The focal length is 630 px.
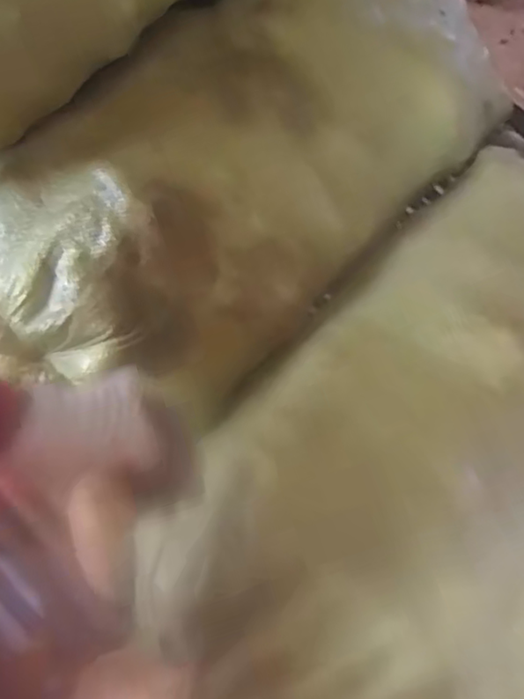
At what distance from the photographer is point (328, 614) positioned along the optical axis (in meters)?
0.518

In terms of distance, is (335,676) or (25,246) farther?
(25,246)

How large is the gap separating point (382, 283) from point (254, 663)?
1.199 feet

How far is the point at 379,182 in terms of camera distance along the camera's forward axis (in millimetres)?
709

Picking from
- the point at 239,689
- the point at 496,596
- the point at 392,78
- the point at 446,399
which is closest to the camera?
the point at 239,689

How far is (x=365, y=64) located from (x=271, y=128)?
0.150 meters

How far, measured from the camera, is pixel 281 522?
1.826 feet

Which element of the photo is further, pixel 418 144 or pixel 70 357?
pixel 418 144

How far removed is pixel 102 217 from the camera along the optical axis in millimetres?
583

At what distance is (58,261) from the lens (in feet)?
1.909

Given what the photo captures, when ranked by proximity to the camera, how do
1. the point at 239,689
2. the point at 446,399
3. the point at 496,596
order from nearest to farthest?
the point at 239,689 → the point at 496,596 → the point at 446,399

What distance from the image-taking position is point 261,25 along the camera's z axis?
2.152ft

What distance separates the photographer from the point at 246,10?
25.88 inches

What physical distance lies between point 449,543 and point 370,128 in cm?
42.5

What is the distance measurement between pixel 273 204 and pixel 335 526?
0.990 feet

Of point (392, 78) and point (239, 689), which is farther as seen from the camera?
point (392, 78)

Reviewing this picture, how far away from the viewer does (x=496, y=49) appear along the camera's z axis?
2.048 m

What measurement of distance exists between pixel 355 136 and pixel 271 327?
0.240 m

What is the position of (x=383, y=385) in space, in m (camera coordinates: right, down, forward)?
(0.111, 0.026, 0.621)

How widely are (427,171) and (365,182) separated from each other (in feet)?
0.312

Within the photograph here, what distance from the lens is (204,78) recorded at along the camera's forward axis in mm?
639

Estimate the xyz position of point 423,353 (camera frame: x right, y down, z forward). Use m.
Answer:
(0.151, -0.003, 0.629)

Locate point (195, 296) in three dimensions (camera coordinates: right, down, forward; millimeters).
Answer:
(-64, -55, 614)
